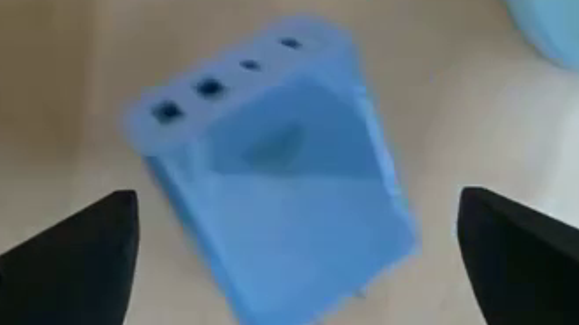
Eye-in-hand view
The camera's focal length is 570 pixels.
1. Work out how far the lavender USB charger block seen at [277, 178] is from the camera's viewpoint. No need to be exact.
11cm
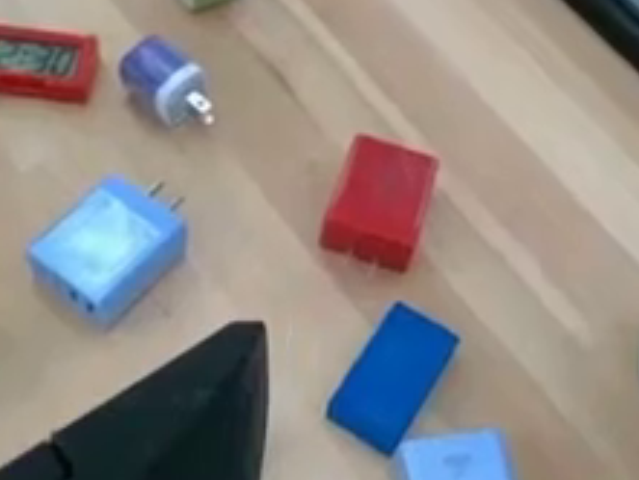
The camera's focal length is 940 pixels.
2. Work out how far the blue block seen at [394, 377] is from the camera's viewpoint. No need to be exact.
42cm
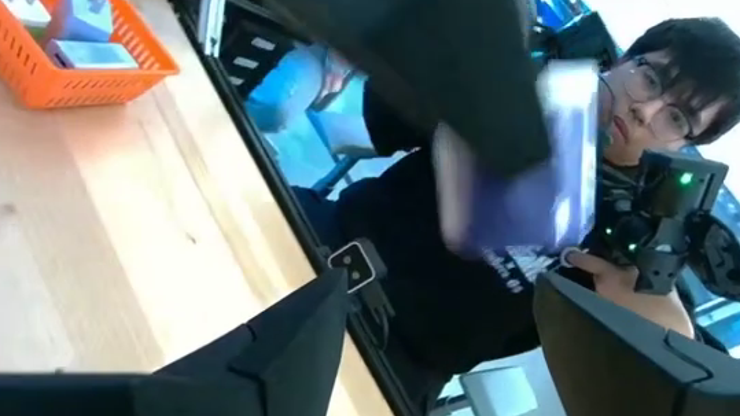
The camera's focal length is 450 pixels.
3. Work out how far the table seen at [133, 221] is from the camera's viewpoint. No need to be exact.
35cm
